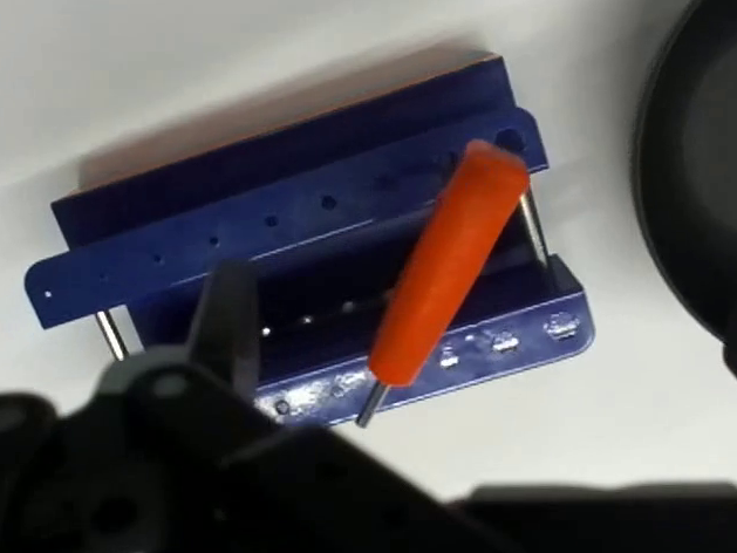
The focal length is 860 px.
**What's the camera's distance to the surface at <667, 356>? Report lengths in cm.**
About 40 cm

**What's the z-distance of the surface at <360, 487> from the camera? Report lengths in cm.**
About 9 cm

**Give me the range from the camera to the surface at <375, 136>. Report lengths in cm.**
About 34 cm

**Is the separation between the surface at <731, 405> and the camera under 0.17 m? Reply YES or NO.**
NO

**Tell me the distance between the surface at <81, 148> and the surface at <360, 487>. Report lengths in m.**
About 0.30 m

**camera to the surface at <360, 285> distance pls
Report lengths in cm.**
About 35 cm

